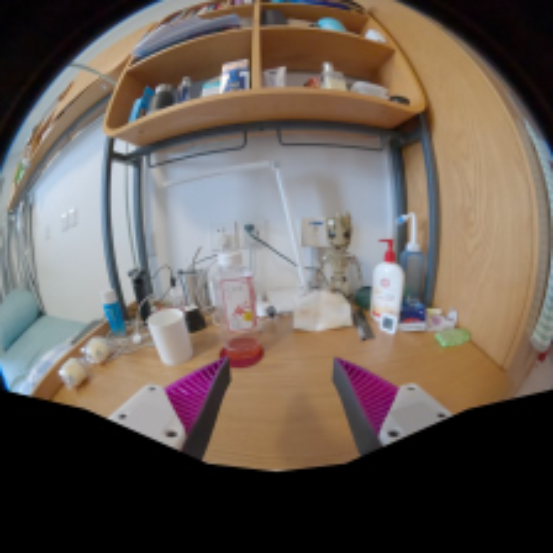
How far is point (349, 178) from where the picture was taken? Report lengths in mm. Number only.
590
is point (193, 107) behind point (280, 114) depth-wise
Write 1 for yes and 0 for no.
0
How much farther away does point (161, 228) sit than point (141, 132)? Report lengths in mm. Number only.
276
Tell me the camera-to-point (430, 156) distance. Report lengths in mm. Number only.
364
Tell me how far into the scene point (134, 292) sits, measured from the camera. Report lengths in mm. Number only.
475
